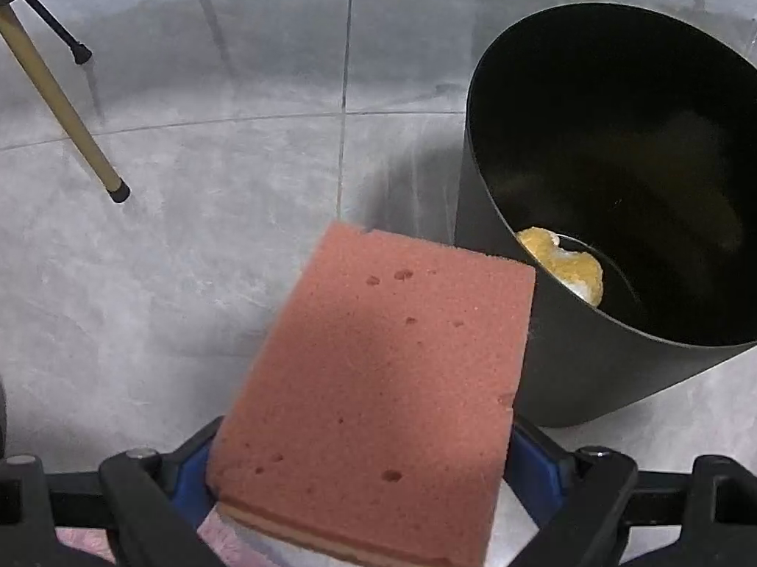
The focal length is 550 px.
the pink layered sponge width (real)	6.7 cm.
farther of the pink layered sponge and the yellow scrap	The yellow scrap.
